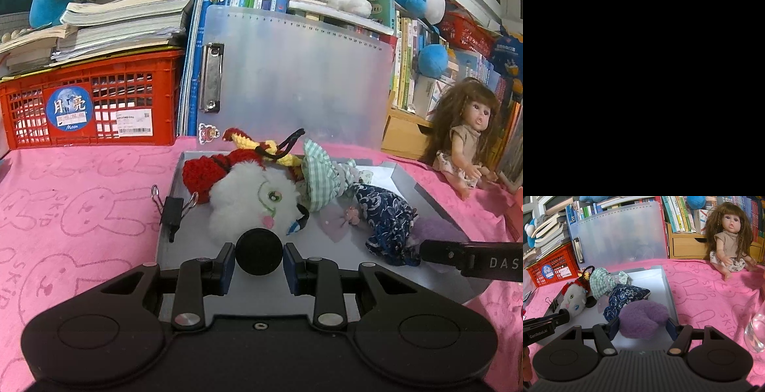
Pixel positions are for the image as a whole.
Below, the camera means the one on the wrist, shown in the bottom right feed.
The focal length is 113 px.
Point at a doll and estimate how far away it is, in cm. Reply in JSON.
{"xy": [731, 241], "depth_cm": 23.7}
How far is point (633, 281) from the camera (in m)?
0.291
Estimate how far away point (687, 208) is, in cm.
31.2
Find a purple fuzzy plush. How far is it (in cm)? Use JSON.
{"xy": [644, 315], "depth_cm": 12.9}
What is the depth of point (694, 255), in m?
0.358
